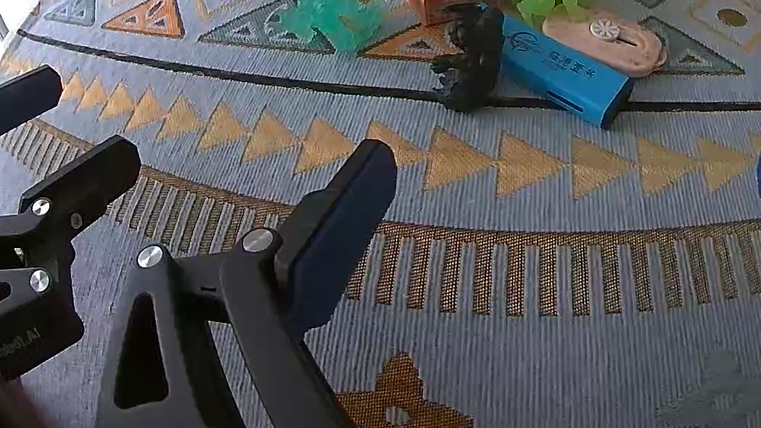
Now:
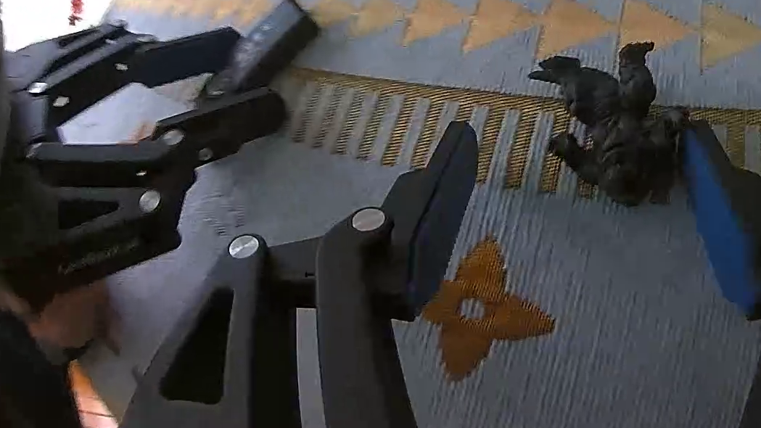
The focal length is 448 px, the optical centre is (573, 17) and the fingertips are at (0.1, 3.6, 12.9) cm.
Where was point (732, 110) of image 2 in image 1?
[604, 233]
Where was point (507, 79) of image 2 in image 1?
[399, 210]
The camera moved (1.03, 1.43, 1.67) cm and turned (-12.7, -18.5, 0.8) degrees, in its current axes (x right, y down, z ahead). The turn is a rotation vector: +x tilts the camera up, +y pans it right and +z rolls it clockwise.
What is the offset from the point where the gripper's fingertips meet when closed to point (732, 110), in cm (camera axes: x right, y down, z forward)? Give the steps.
Same point in image 1: (604, 233)
Lens distortion: too large to triangulate
Depth ≈ 13.0 cm
Right of the camera ≈ 4.9 cm
Down from the camera ≈ 2.9 cm
Offset = (right, down, depth) - fingertips = (4.9, 2.9, 13.0) - (0.1, 3.6, 12.9) = (4.8, -0.7, 0.1) cm
Would the fingertips close on that exact spot? maybe
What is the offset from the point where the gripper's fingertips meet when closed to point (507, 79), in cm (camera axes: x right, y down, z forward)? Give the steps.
Same point in image 1: (399, 210)
Lens distortion: too large to triangulate
Depth ≈ 14.5 cm
Right of the camera = (x - centre x) · depth / focal length = (507 - 573) · 14.5 / 448 = -2.1 cm
Down from the camera = (y - centre y) · depth / focal length = (79 - 17) · 14.5 / 448 = 2.0 cm
Offset = (right, down, depth) - fingertips = (-2.1, 2.0, 14.5) - (0.1, 3.6, 12.9) = (-2.2, -1.6, 1.6) cm
Would the fingertips close on that exact spot? no
